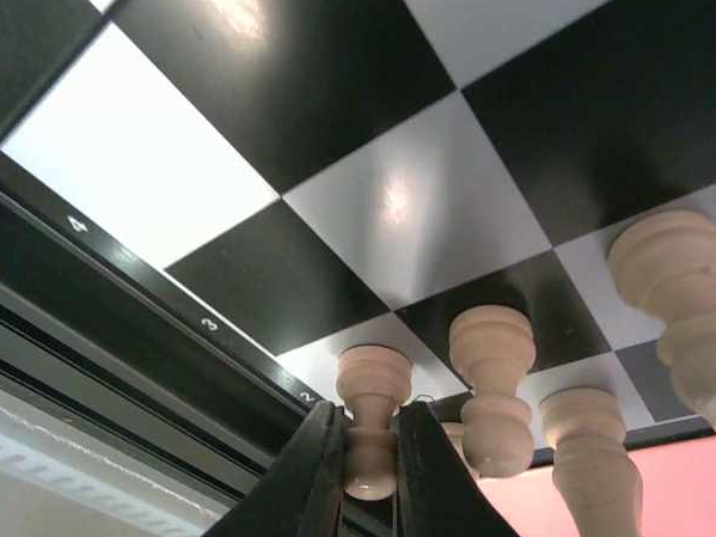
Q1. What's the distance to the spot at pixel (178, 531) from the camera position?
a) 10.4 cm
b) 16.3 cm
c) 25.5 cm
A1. c

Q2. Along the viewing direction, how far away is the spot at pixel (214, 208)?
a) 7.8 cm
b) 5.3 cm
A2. a

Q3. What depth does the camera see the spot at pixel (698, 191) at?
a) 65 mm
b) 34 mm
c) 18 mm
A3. a

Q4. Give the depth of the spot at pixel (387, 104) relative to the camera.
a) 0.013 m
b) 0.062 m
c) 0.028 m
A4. b

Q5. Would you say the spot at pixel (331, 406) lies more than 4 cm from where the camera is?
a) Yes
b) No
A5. a

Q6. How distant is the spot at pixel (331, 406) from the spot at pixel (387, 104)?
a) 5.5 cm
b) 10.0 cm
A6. a

